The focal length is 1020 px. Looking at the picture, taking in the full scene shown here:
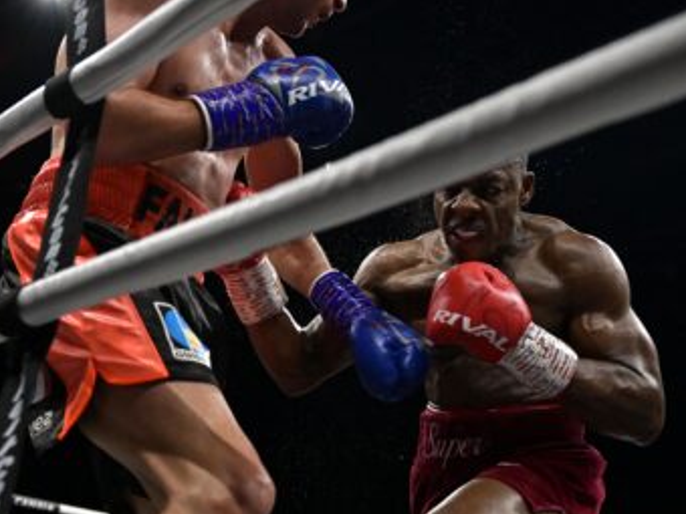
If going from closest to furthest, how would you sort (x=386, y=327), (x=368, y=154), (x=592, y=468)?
(x=368, y=154) < (x=386, y=327) < (x=592, y=468)

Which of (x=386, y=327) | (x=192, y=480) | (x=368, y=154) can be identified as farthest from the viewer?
(x=386, y=327)

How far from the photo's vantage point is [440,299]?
1710mm

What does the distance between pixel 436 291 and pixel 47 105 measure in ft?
3.09

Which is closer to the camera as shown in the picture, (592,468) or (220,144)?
(220,144)

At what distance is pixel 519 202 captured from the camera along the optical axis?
7.12 ft

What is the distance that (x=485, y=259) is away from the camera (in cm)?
212

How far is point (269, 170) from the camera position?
1.75 metres

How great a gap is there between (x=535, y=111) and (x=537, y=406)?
1.45 metres

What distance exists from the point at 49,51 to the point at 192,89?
12.4 feet

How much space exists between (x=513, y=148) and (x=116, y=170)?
2.79ft

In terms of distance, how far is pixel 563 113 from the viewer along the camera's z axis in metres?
0.52

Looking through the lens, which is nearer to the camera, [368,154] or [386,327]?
[368,154]

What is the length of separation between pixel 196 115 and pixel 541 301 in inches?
41.5

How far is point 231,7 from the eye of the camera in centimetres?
80

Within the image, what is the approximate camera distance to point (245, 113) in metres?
1.18

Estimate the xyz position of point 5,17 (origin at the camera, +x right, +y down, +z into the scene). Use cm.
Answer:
(-156, -110, 469)

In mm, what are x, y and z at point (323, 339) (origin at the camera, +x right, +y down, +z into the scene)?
(-36, 157, 1937)

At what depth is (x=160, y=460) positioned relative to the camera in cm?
113

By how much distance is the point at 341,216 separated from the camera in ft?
2.08

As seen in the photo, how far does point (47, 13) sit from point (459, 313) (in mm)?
3652

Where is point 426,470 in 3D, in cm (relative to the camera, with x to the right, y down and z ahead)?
(16, 42, 201)
